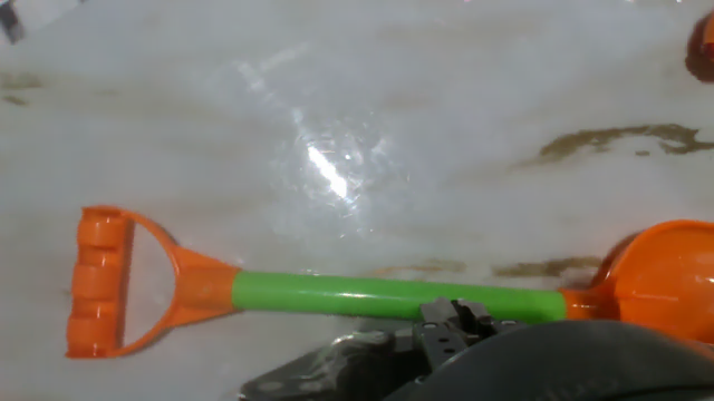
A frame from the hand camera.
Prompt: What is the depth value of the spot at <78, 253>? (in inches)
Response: 10.3 in

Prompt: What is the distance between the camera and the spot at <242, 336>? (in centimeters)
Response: 27.4 cm

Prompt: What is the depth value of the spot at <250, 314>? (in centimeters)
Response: 27.5 cm

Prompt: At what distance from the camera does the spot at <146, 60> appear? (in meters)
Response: 0.286 m

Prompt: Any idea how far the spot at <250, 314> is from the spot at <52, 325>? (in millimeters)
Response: 105 mm

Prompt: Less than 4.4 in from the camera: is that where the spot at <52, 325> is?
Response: nope

